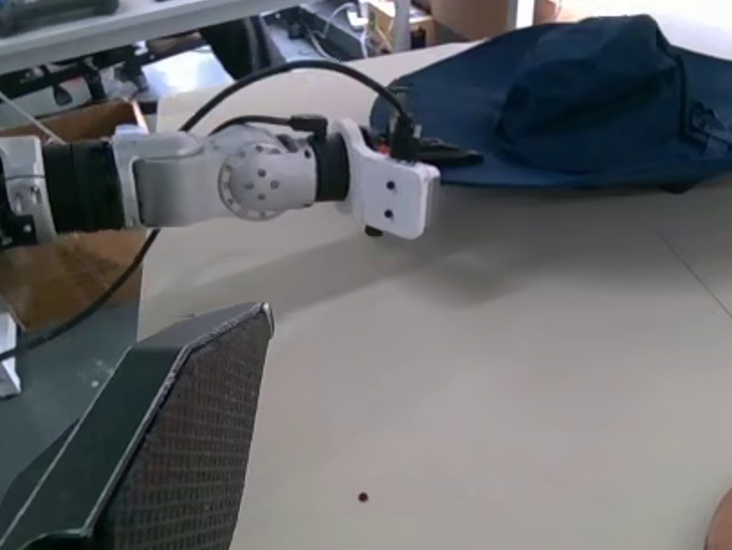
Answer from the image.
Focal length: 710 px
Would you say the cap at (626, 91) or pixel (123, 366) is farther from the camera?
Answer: That's the cap at (626, 91).
